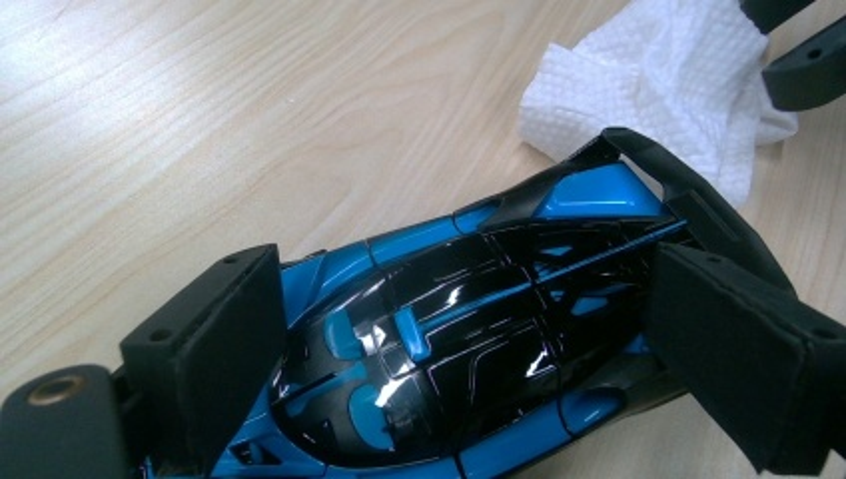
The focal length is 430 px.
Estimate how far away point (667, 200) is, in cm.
11.5
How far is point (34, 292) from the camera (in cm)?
12.7
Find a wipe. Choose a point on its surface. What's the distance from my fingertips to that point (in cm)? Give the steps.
Where the fingertips would meet: at (459, 268), depth ≈ 11.4 cm
Wipe: at (659, 74), depth ≈ 14.4 cm
Ahead = object depth - fingertip depth = 14.4 - 11.4 = 3.0 cm
Right of the fingertips ≈ 6.9 cm
Down from the fingertips ≈ -6.3 cm
Straight-line distance = √(ahead² + right² + down²) = √(3.0² + 6.9² + (-6.3)²) = 9.8 cm
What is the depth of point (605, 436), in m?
0.112
